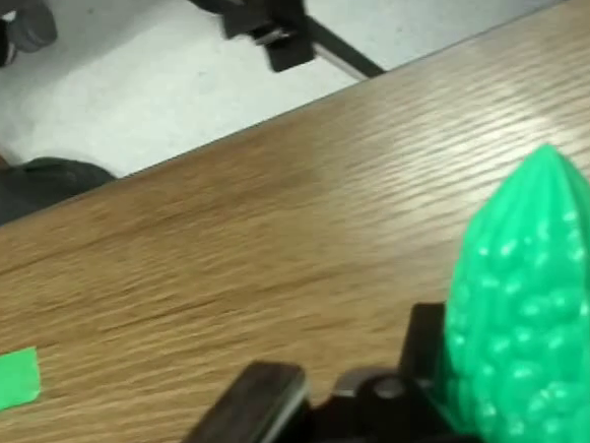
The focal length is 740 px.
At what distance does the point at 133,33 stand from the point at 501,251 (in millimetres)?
1246

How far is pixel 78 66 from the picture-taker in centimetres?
137.5

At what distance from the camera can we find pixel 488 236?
147mm

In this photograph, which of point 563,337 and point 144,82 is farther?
point 144,82

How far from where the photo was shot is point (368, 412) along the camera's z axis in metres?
0.120

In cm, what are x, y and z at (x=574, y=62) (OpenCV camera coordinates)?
(9.1, -5.2, 23.7)

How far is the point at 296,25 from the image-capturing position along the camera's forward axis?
1.128 ft

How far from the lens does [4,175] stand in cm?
132.5

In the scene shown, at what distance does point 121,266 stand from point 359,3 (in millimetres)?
827

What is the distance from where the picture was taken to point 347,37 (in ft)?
3.545

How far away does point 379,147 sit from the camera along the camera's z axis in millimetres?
272

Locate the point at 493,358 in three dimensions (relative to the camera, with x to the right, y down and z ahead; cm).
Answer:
(3.7, 2.5, 13.4)

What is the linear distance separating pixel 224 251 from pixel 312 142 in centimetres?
5.7

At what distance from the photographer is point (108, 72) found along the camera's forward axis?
4.378ft

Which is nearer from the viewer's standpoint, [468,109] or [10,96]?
[468,109]

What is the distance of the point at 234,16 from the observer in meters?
0.333

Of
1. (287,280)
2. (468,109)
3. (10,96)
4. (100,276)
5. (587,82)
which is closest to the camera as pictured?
(587,82)

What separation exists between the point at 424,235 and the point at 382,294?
27 mm

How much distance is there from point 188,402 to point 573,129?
0.184 m

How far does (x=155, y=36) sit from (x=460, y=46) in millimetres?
1088

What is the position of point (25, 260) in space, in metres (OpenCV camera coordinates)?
(-0.120, 0.018, 0.360)

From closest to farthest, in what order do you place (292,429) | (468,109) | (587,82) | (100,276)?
1. (292,429)
2. (587,82)
3. (468,109)
4. (100,276)

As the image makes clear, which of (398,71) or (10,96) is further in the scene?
(10,96)
